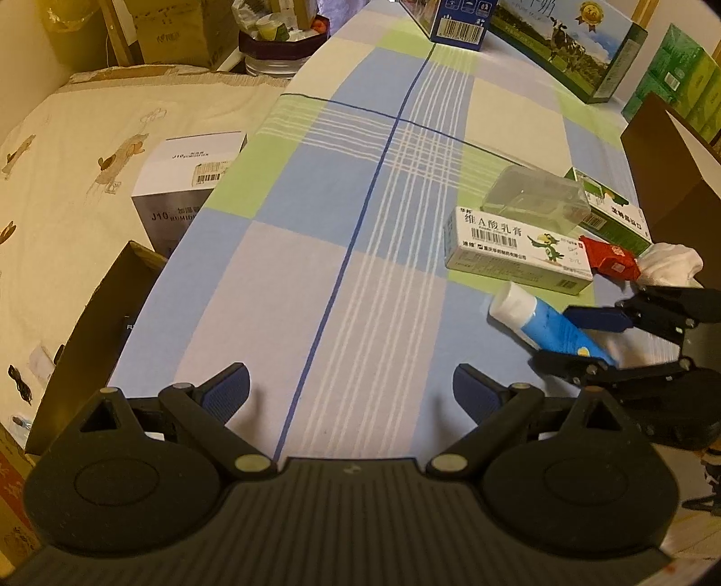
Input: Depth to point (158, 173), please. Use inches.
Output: 13.8 inches
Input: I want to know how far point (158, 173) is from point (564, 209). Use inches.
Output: 17.4 inches
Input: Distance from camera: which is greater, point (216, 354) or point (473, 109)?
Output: point (473, 109)
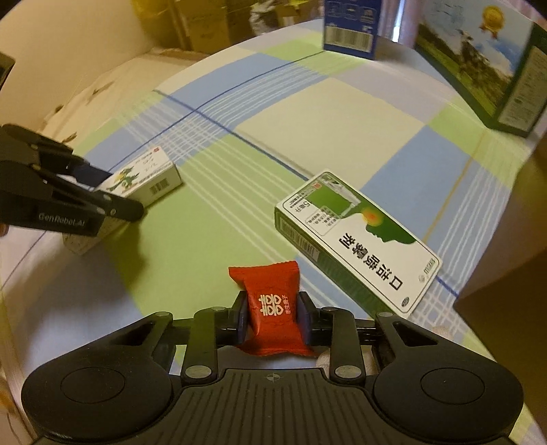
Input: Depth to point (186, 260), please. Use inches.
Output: 6.7 inches
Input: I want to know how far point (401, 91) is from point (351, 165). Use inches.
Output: 7.0 inches
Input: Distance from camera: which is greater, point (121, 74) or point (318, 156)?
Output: point (121, 74)
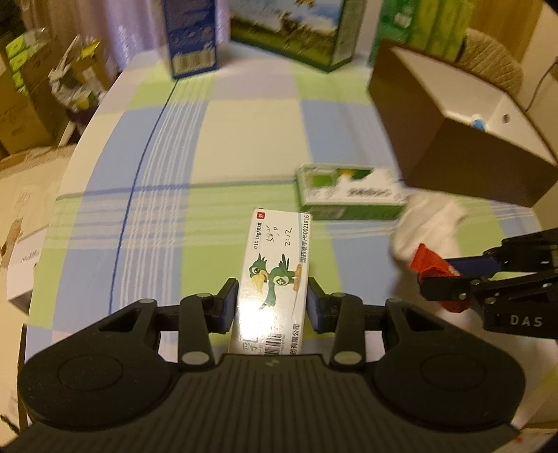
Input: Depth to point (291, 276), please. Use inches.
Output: 5.5 inches
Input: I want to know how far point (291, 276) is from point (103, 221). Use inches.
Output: 9.4 inches
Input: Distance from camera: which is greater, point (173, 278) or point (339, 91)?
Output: point (339, 91)
